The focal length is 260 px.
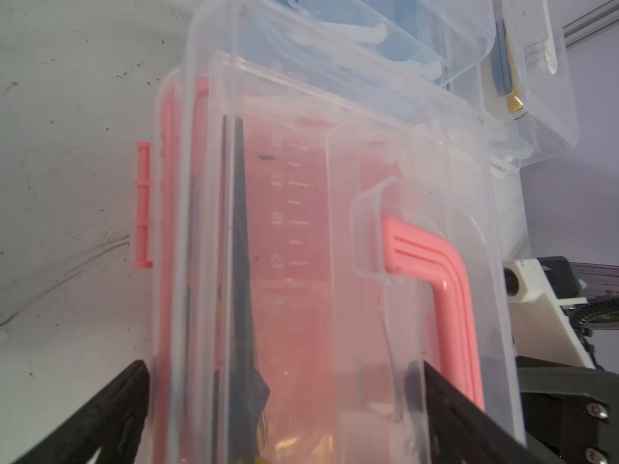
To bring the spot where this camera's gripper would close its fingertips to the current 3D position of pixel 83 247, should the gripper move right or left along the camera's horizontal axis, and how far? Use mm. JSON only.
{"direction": "left", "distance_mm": 116}

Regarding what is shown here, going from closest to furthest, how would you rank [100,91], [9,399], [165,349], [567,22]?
[165,349] < [9,399] < [100,91] < [567,22]

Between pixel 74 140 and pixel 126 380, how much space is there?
13.4cm

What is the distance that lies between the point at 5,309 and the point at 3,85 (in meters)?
0.110

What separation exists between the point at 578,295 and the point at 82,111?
1.246ft

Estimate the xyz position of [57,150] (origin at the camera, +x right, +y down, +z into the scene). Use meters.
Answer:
(-0.141, -0.043, 0.130)

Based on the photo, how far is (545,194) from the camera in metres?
0.588

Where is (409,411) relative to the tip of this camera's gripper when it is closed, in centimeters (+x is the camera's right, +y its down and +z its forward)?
(4.6, 1.2, 0.5)

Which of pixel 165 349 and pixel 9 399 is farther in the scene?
pixel 9 399

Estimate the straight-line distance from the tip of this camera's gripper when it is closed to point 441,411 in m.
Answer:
0.050

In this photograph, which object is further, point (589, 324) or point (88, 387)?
point (589, 324)

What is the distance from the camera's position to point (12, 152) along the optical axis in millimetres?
119

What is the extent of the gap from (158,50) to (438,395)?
23.2 centimetres

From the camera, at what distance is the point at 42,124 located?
127mm

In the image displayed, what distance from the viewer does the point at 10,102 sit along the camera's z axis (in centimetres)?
12.0

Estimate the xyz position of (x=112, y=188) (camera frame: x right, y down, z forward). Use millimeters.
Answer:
(-119, -25, 144)

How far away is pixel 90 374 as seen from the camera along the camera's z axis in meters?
0.129

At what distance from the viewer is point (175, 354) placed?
88 mm

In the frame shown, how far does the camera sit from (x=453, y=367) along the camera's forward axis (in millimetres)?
111

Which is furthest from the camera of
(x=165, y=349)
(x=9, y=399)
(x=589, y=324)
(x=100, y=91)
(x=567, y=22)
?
(x=567, y=22)

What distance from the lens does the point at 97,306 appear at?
0.438 ft

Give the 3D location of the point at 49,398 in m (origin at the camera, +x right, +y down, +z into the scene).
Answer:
(-0.132, 0.079, 0.118)

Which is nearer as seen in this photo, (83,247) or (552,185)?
(83,247)

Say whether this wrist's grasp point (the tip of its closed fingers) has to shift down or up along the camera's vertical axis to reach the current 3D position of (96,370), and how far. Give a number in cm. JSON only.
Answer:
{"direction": "down", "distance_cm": 2.2}

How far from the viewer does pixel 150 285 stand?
5.93 inches

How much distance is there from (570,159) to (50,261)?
31.30 inches

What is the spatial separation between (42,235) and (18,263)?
0.016 m
